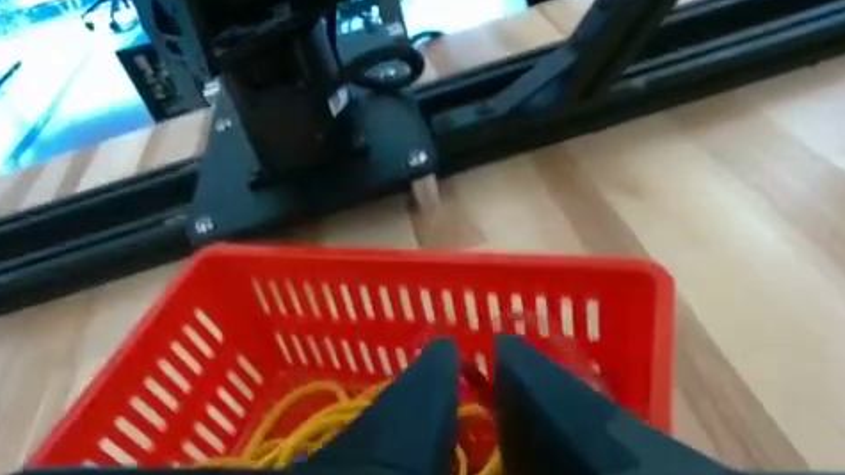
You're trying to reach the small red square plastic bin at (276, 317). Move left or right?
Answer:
left
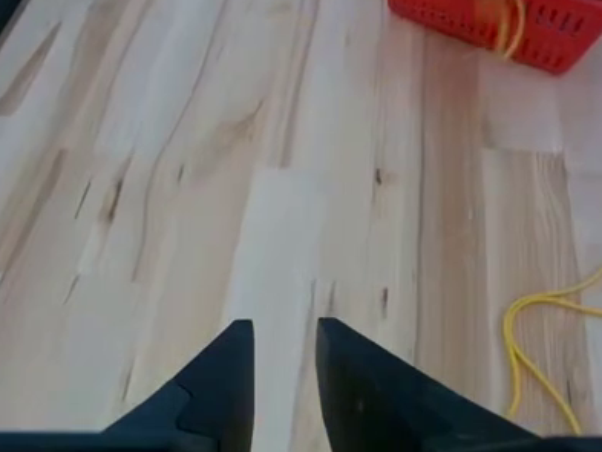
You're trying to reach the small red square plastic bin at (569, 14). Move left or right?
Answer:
right
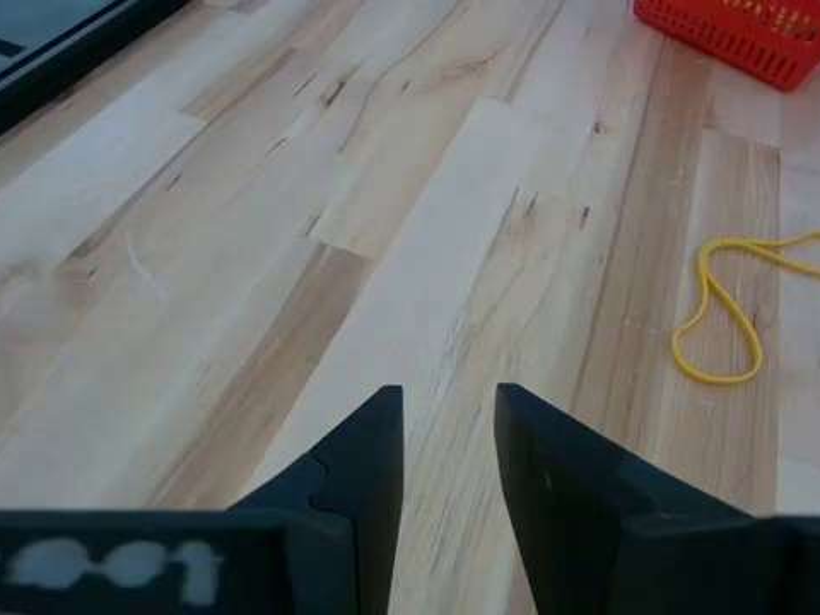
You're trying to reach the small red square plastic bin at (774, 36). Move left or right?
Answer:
right
